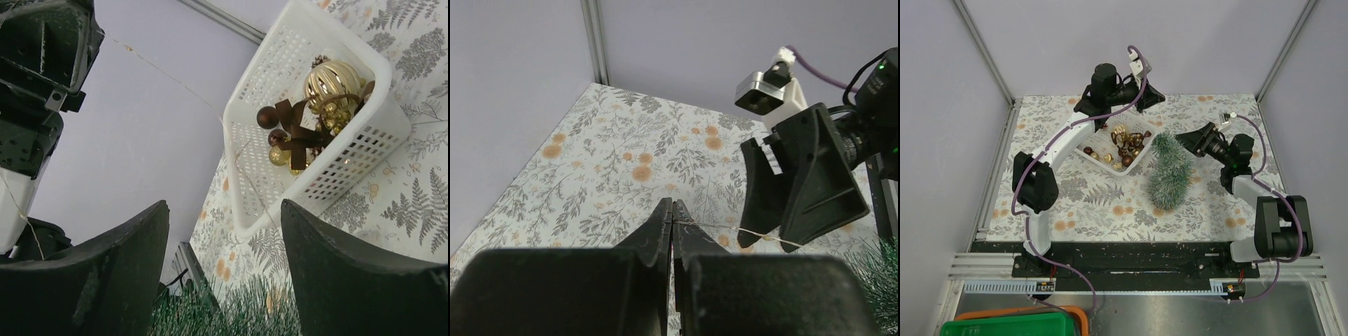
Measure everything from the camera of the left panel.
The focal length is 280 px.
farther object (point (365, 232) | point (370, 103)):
point (365, 232)
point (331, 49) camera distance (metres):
0.494
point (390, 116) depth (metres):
0.263
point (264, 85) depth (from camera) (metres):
0.559
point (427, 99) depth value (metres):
0.301
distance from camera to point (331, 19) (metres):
0.328
